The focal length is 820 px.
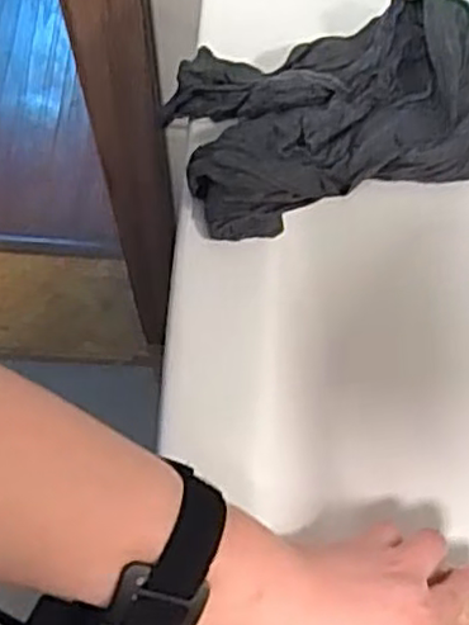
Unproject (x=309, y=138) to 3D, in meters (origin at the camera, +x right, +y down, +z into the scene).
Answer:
(0.042, -0.096, 0.449)

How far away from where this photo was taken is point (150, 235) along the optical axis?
0.780 m

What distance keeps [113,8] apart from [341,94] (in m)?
0.233

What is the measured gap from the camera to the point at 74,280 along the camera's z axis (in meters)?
1.363

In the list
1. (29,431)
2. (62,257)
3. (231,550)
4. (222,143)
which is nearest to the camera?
(29,431)

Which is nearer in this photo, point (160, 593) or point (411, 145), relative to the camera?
point (160, 593)

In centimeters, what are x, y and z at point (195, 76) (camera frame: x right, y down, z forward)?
(-2.2, -13.5, 46.8)

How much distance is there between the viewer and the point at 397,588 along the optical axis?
1.279ft

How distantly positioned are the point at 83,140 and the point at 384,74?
108.3 cm

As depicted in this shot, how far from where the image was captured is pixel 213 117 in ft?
1.545

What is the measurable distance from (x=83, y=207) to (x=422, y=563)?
1.131m

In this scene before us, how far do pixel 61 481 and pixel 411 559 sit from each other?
0.670 ft

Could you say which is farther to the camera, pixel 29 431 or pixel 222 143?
pixel 222 143

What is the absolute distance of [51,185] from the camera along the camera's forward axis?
1497 mm

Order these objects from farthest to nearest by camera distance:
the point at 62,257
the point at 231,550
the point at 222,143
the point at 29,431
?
the point at 62,257
the point at 222,143
the point at 231,550
the point at 29,431

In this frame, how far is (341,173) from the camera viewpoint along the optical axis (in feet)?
1.463

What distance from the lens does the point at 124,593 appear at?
0.315m

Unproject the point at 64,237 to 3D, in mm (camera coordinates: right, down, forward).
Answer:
(-294, -129, 1421)

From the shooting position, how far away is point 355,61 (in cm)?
47.5

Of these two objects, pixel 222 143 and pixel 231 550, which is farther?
pixel 222 143

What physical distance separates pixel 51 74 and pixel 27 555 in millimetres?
1358

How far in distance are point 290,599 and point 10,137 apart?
56.17 inches

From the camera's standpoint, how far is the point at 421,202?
0.485 meters
